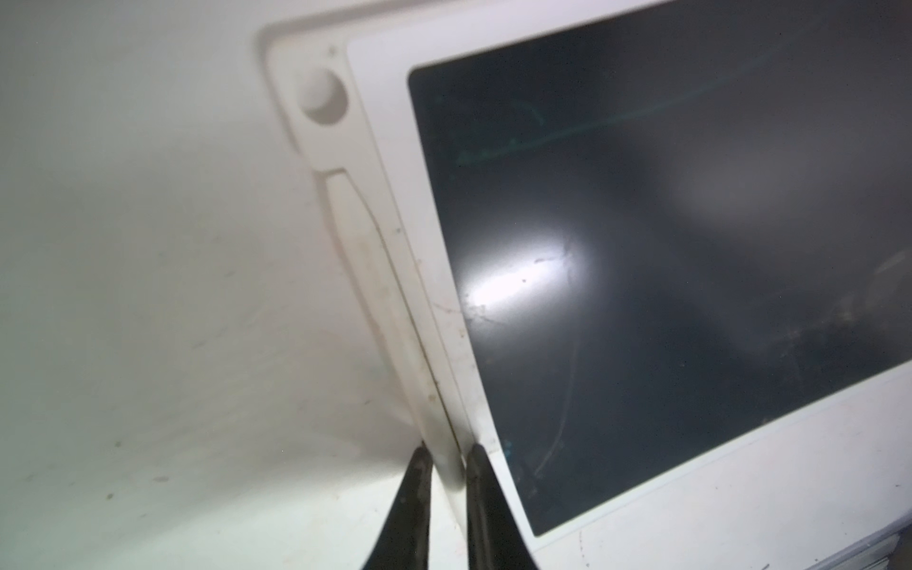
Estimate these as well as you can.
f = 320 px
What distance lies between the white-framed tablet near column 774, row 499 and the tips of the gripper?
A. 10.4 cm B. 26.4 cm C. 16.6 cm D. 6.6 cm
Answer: C
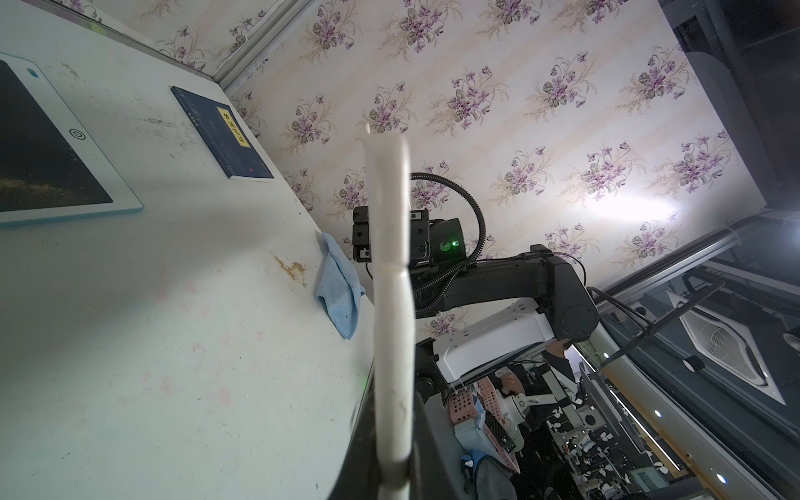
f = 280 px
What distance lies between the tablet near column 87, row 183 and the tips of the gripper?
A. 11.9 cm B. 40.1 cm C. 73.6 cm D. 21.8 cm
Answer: B
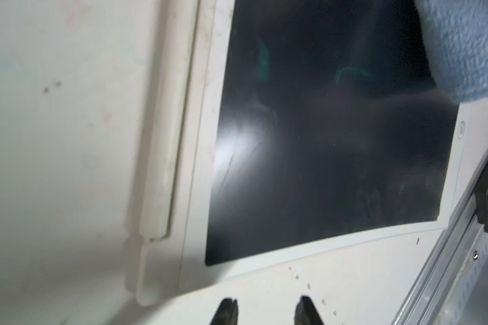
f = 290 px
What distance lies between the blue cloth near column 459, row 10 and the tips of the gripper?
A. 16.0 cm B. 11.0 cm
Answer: A
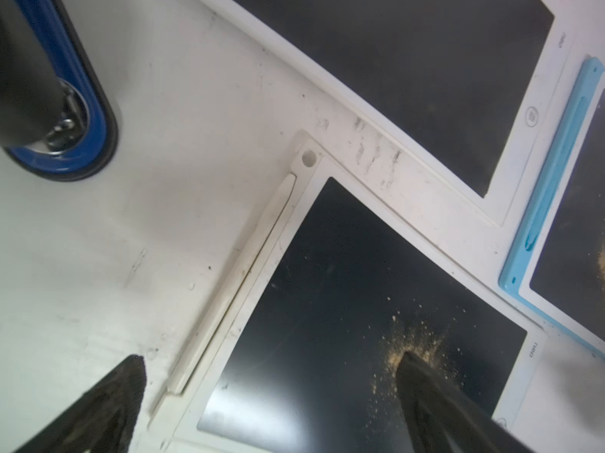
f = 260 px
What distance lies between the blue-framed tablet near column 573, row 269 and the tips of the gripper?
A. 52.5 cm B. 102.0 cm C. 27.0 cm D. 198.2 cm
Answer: C
